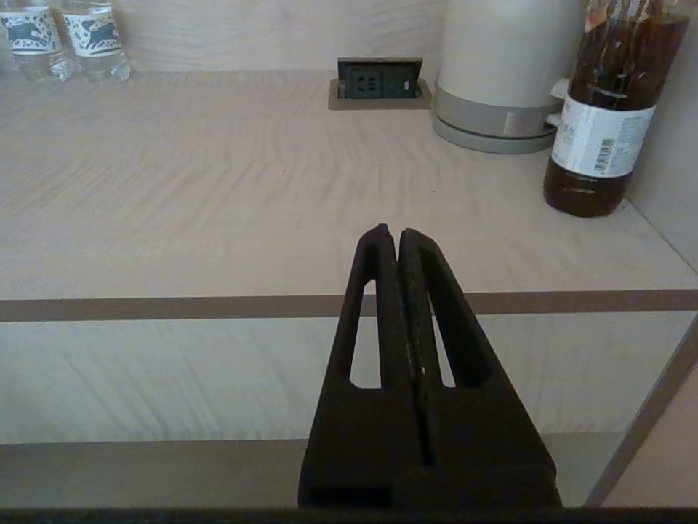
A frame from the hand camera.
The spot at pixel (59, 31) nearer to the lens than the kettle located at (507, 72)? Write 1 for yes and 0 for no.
0
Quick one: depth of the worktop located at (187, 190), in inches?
Roughly 16.9in.
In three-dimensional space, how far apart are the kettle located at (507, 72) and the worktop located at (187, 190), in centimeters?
Roughly 31.0cm.
